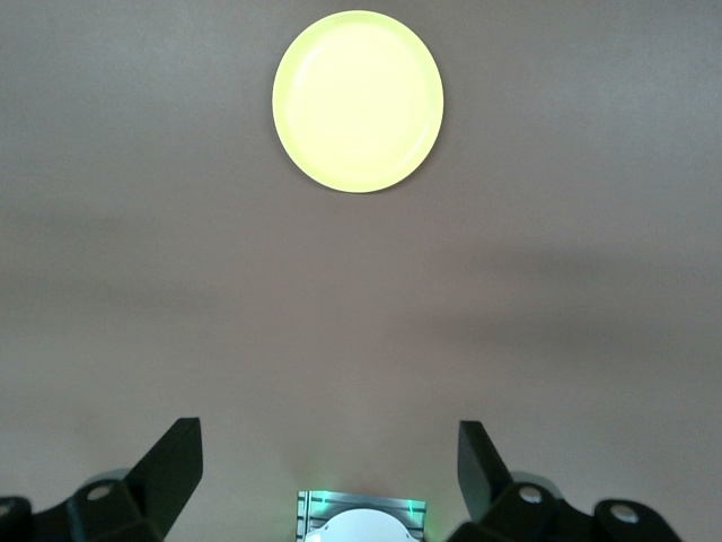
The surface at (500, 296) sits 54.5 centimeters from the camera.
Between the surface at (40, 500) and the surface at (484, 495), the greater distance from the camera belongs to the surface at (40, 500).
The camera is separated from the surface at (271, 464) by 63.5 centimeters.
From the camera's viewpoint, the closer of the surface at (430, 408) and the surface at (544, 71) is the surface at (544, 71).
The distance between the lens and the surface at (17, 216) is 54.2 centimeters.
